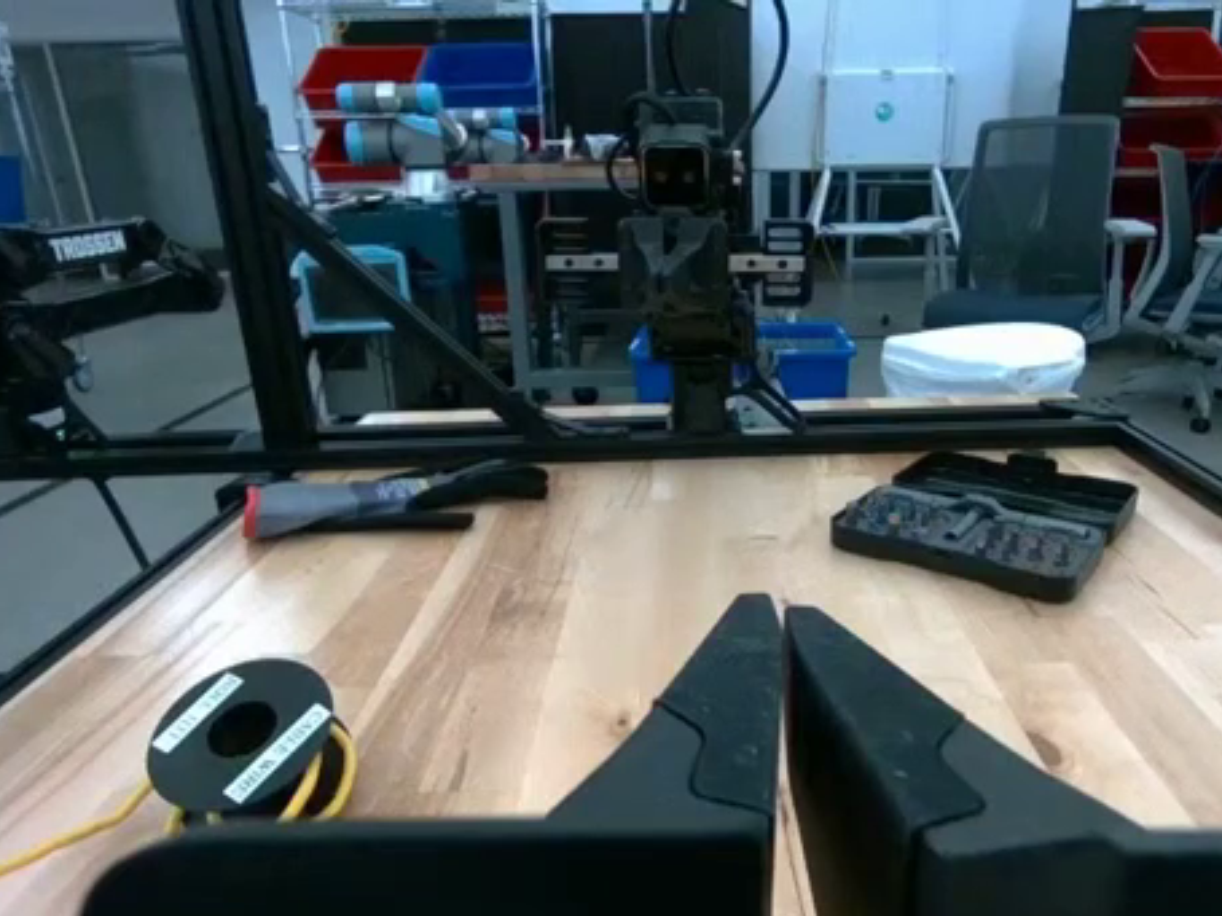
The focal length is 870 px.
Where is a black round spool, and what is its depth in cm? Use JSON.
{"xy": [221, 737], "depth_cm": 33.5}
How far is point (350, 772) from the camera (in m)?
0.355
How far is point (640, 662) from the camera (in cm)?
45.6
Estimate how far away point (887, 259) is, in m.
5.009
